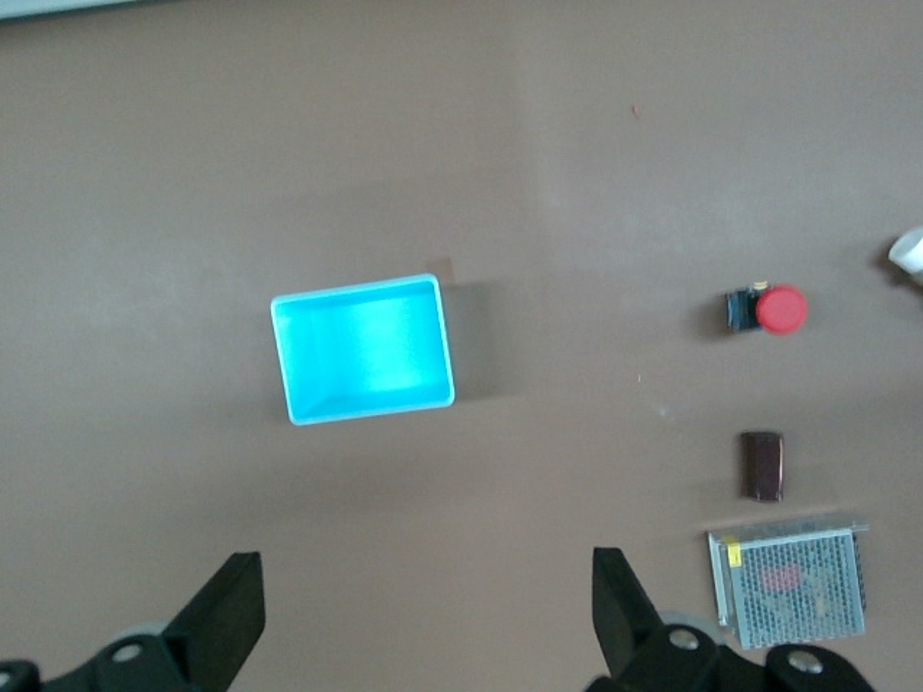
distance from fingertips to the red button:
397 millimeters
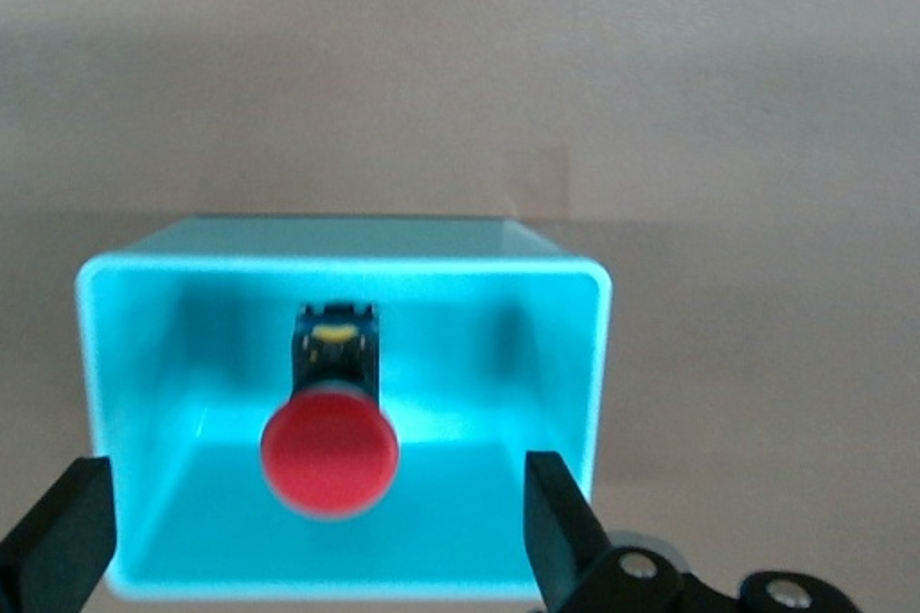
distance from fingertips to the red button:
17 millimeters
